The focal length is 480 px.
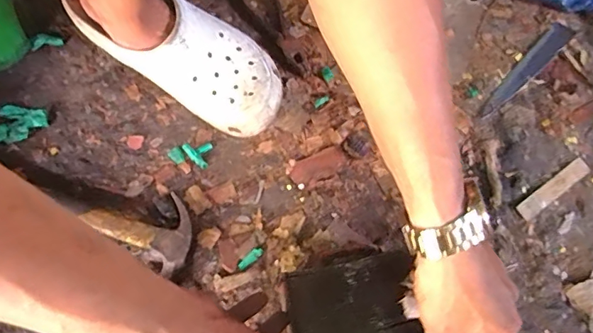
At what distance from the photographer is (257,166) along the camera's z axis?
544mm

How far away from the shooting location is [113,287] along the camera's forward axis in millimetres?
274

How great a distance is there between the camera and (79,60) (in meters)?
0.598

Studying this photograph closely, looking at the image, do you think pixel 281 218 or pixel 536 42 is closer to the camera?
pixel 281 218

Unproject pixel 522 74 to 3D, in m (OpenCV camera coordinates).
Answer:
(0.283, -0.115, 0.594)

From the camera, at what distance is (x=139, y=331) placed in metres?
0.273

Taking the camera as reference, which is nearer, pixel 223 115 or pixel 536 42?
pixel 223 115

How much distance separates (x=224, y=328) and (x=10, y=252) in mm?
129

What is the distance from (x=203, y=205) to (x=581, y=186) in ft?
1.397

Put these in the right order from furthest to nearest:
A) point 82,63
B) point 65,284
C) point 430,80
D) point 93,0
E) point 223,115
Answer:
point 82,63
point 223,115
point 93,0
point 430,80
point 65,284

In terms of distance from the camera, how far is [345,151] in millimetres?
551

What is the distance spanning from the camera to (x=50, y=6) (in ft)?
2.107

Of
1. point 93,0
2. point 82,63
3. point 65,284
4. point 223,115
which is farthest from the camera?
point 82,63

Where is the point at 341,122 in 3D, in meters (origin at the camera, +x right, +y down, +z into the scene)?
(0.053, -0.052, 0.565)

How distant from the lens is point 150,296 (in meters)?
0.286

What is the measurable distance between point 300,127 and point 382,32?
273 mm

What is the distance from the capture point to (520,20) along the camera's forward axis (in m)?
0.635

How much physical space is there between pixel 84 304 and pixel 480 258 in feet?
0.796

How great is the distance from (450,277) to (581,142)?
35.7 centimetres

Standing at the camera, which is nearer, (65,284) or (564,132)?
(65,284)

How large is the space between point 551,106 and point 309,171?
0.304 metres

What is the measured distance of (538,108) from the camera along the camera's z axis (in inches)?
22.48

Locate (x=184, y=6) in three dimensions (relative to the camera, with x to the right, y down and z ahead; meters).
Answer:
(-0.122, -0.174, 0.530)
